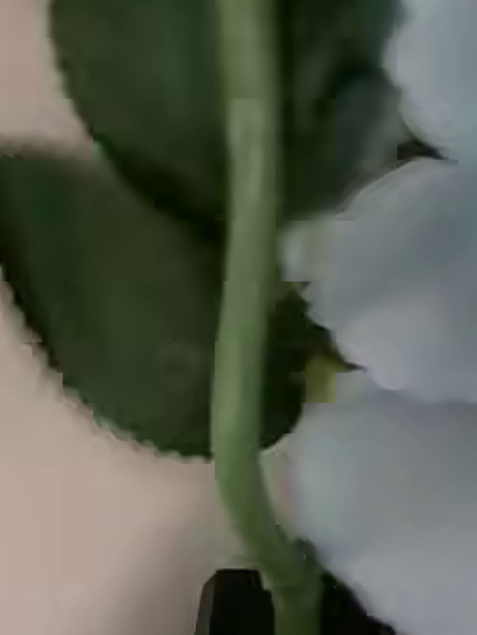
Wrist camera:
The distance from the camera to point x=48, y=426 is 4.2in.
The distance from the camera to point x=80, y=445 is 4.3in.
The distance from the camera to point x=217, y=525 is 4.3in.
